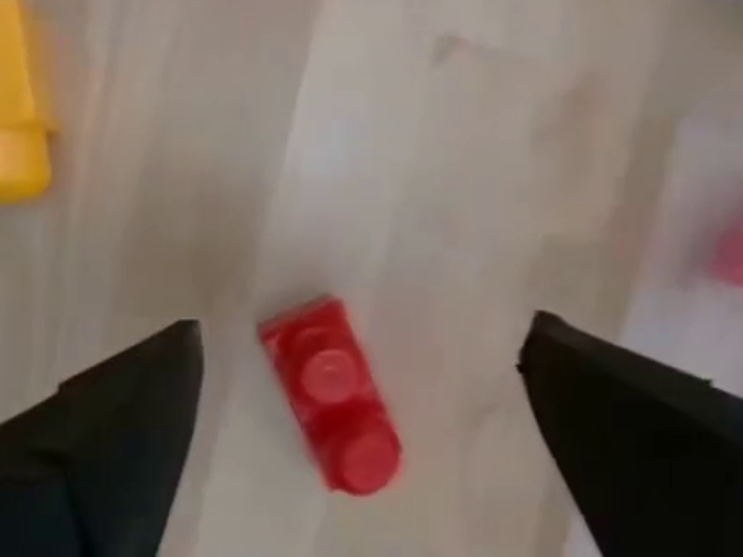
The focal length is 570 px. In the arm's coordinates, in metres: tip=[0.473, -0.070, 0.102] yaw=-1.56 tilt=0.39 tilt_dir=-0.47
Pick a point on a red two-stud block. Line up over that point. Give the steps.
Red two-stud block: at (308, 339)
Spot straight below the gripper: (281, 289)
Offset right in the picture ~ 0.006 m
Offset up in the picture ~ -0.015 m
Picture right, in the arm's axes = (cos(yaw), sin(yaw)) = (cos(-1.56), sin(-1.56)) = (0.011, -1.000)
Picture up, in the arm's axes = (-sin(yaw), cos(yaw)) = (1.000, 0.011)
Move = offset right * picture right + offset up * picture up = 0.006 * (0.011, -1.000) + (-0.015) * (1.000, 0.011) = (-0.015, -0.006) m
New position = tip + move = (0.473, -0.070) + (-0.015, -0.006) = (0.458, -0.076) m
Length of the move = sqrt((-0.015)**2 + (-0.006)**2) = 0.016 m
Lined up before the move (within 0.02 m)? 0.016 < 0.02, so yes
